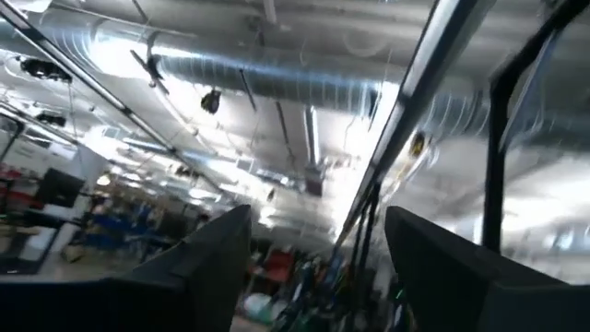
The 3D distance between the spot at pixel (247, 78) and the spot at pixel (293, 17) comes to 1.3 ft.
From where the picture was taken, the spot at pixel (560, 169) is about 5.0 ft away.
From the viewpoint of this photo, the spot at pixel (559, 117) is 4.1 ft away.
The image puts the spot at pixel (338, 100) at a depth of 4.8 ft.
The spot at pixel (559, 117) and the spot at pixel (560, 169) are 1.5 ft apart.
